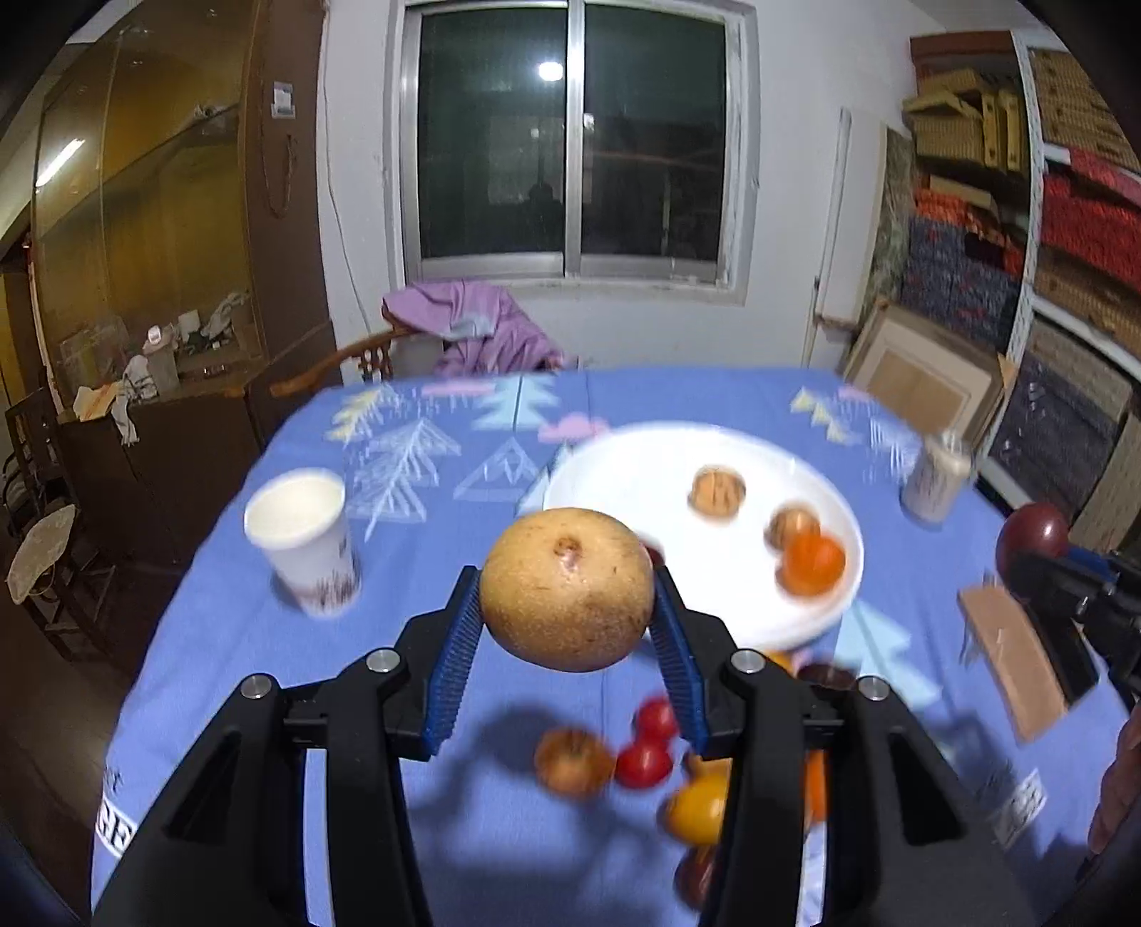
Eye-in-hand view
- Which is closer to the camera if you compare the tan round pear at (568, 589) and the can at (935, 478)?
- The tan round pear
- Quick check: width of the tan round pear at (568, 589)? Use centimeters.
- 4.2 cm
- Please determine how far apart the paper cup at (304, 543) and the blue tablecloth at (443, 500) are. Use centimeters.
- 16.4 cm
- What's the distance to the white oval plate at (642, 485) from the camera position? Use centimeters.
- 38.6 cm
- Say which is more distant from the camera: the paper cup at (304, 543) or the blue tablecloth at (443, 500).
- The blue tablecloth
